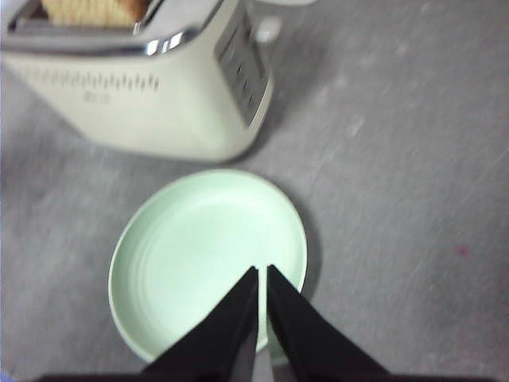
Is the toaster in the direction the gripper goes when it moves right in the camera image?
No
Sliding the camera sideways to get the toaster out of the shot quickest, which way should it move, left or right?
Right
